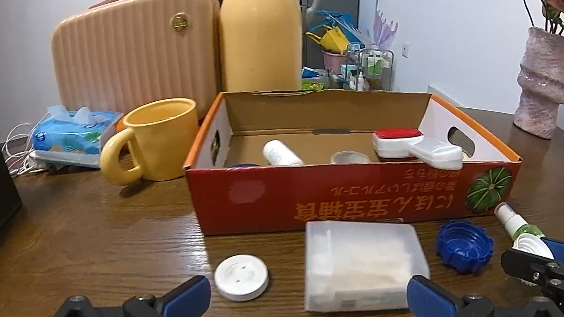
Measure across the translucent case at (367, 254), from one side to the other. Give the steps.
Physical size ~ 6.4 cm
Edges: (367, 222), (367, 311)
Apparent size = 311 - 222 = 89 px
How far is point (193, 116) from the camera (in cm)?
34.1
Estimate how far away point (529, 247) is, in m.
0.187
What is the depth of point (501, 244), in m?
0.269
